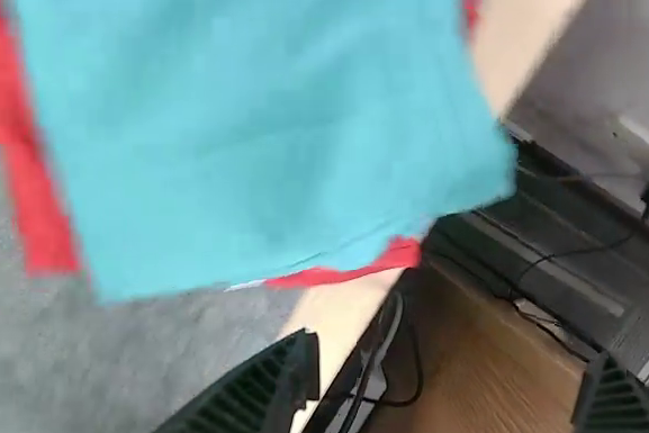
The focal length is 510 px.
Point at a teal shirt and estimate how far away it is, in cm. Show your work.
Pixel: (255, 136)
Edges: (50, 152), (483, 96)
Size in pixels = √((483 - 50)² + (152 - 96)²) = 437 px
Real size ≈ 18.9 cm
Depth = focal length × real size / size in pixels = 510 × 18.9 / 437 = 22.1 cm
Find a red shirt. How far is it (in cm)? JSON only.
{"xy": [41, 214], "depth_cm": 21.6}
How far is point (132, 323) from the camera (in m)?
0.252
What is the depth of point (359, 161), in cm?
23.2
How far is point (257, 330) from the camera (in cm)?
25.9
